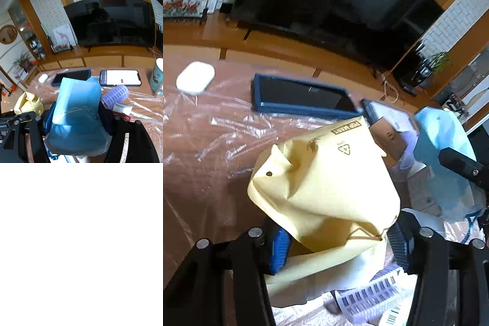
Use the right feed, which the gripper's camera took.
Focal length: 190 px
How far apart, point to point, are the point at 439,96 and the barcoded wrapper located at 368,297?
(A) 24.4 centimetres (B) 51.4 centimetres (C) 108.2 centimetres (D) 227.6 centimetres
D
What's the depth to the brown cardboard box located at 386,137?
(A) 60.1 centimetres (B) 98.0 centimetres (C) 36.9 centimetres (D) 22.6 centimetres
D
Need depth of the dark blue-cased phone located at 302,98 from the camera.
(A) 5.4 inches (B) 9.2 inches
B
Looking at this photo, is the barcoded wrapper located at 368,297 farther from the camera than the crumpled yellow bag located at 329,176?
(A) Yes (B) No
A
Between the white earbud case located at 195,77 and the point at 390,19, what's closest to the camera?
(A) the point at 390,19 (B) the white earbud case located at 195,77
B
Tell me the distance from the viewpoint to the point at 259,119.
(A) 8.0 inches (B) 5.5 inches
A
